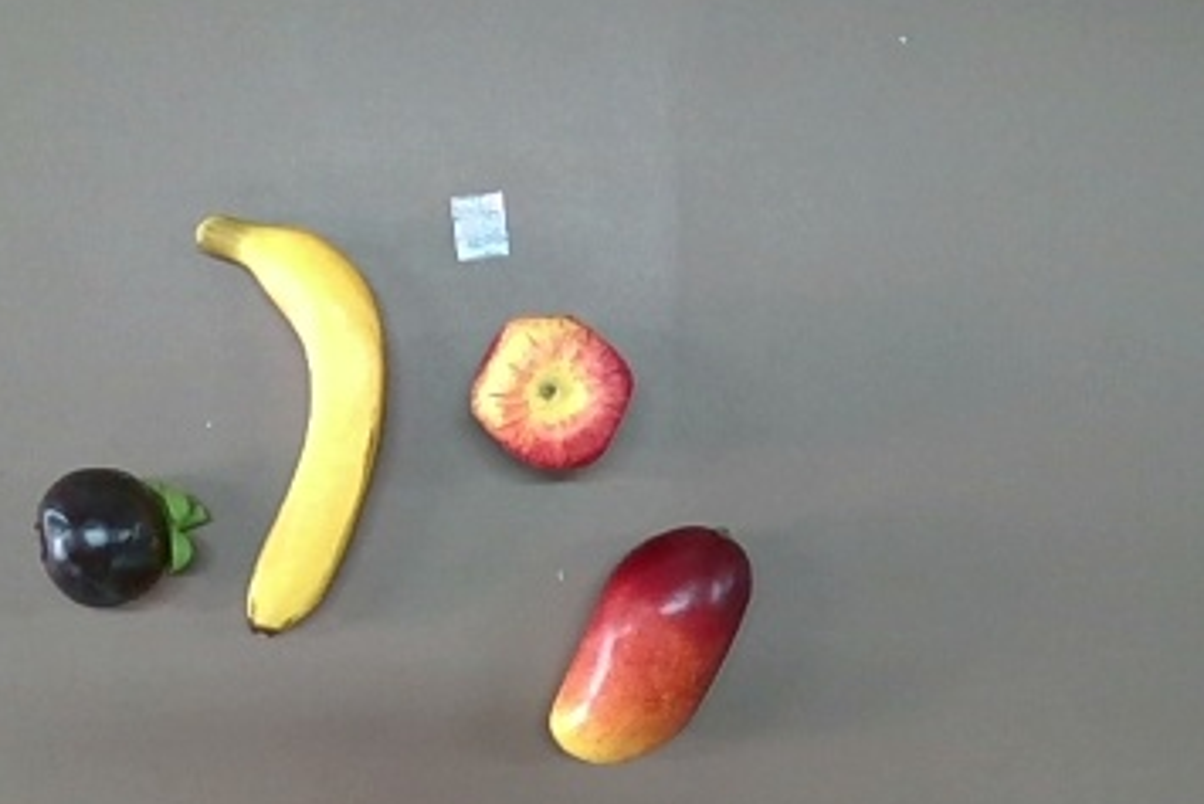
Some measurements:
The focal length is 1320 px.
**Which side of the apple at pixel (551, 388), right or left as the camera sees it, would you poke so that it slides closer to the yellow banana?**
Right

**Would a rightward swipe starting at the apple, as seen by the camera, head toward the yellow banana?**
No

